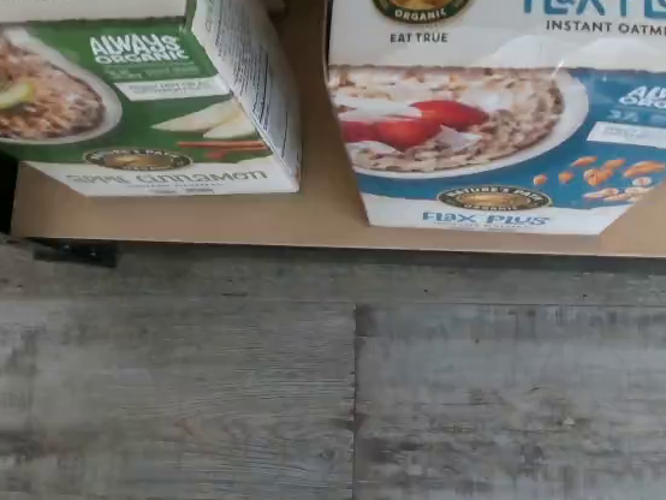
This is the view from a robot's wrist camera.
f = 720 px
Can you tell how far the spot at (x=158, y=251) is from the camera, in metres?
I'd estimate 0.511 metres.
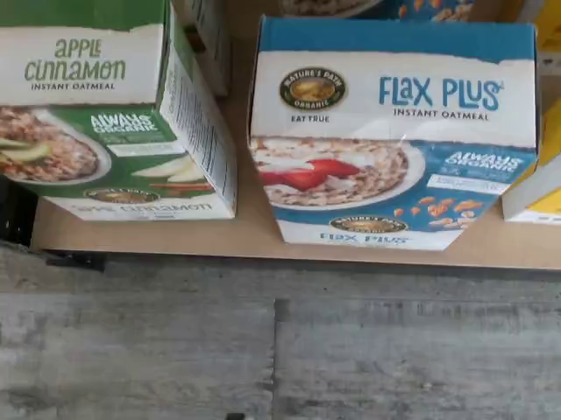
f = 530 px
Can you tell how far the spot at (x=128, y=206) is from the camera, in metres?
I'd estimate 0.383 metres.
